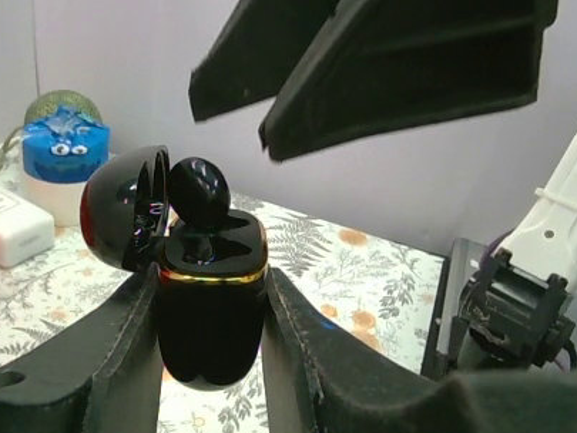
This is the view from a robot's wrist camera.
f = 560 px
| the charging case at pixel [212, 311] depth from viewpoint (centimetres) | 11.2 |
| more remote of the point at [220, 361] and the point at [459, 366] | point at [459, 366] |
| the point at [238, 388] camera depth (centimetres) | 52.4 |
| nearest to cam (the point at [418, 42]|the point at [222, 66]) | point at [418, 42] |
| the point at [510, 191] z distance from camera (centimetres) | 78.7 |
| est. distance the point at [220, 361] to the charging case at pixel [212, 311] (centimetres) | 1.5 |
